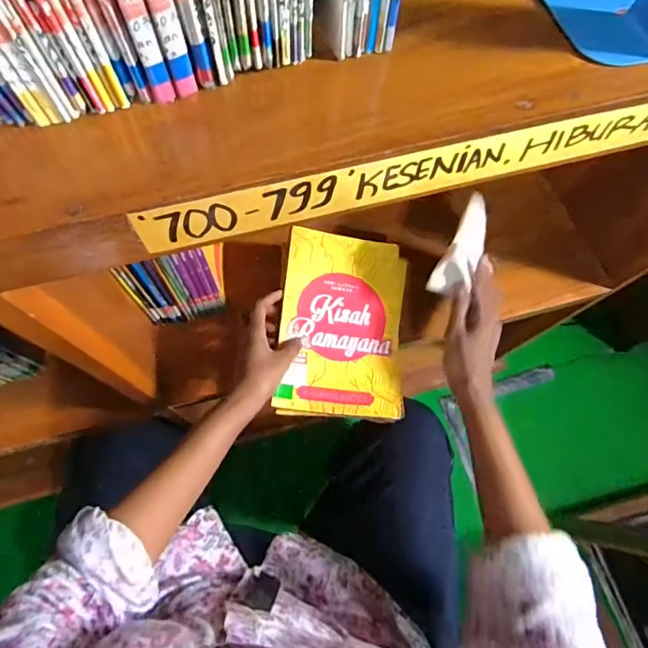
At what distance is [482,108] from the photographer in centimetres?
23.7

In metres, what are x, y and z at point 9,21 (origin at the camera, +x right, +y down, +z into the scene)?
(-0.132, -0.127, 0.167)

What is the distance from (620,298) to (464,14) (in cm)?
124.2

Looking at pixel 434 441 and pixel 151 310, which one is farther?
pixel 434 441

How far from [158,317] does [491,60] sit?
18.97 inches

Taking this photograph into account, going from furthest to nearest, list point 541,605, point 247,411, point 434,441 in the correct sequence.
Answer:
point 434,441 > point 247,411 > point 541,605

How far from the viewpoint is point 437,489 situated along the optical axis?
26.27 inches

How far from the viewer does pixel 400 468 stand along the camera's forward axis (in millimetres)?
686

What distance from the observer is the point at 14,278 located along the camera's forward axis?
0.754ft

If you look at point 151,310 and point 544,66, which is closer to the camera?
point 544,66

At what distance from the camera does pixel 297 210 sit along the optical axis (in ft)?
0.81

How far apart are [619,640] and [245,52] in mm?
1179

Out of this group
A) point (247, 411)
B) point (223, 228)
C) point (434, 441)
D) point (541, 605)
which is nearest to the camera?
point (223, 228)

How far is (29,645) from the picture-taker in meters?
0.32

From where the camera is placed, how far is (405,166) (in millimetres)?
238

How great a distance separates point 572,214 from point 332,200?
0.59 meters

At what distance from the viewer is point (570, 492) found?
1462mm

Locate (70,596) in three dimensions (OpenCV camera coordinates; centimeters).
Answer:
(-19.8, 20.8, 36.7)

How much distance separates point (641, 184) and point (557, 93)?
446 mm

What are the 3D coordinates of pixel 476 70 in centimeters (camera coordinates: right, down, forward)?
(8.2, -13.9, 24.7)

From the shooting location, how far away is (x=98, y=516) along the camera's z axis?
0.40 metres

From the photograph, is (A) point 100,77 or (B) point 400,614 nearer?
(A) point 100,77

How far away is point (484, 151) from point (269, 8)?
132 mm
